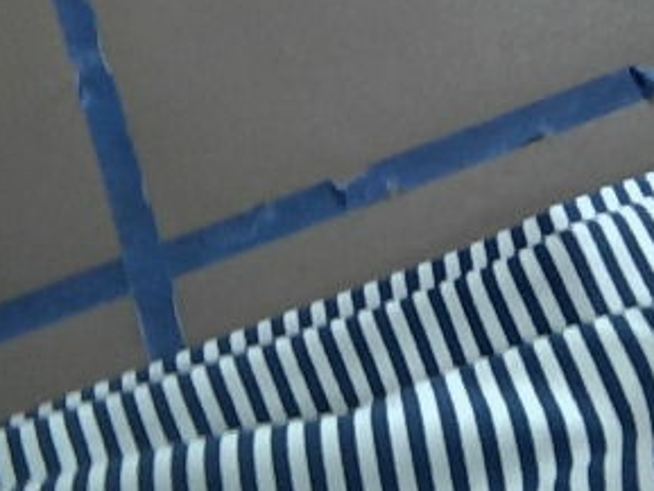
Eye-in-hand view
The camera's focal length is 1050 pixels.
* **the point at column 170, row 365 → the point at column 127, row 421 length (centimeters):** 1.5
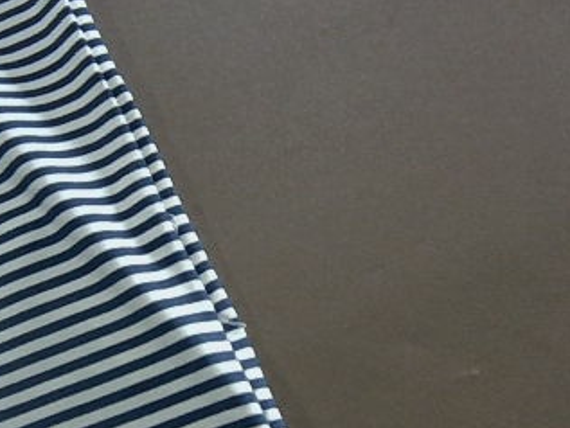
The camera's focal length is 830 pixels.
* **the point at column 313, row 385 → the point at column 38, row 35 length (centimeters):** 14.3
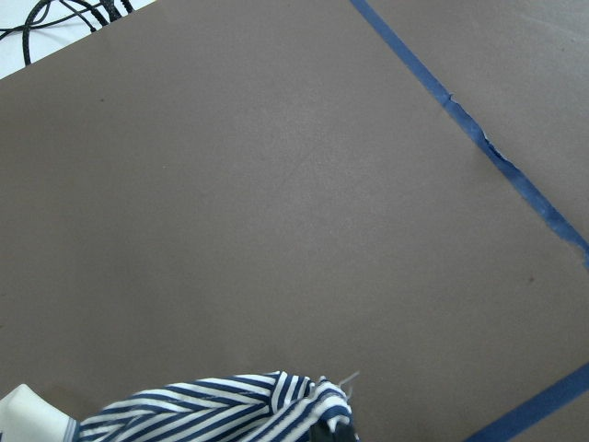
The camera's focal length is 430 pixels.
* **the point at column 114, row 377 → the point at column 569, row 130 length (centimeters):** 31.4
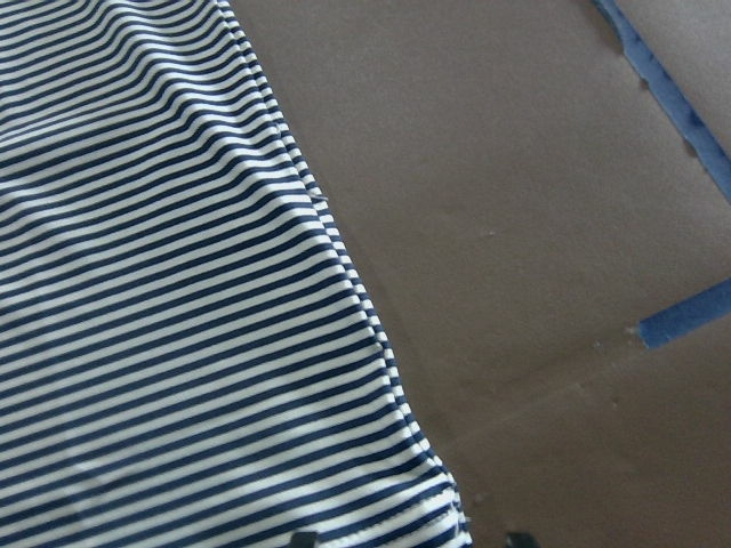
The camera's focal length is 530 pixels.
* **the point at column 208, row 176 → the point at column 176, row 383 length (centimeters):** 8.2
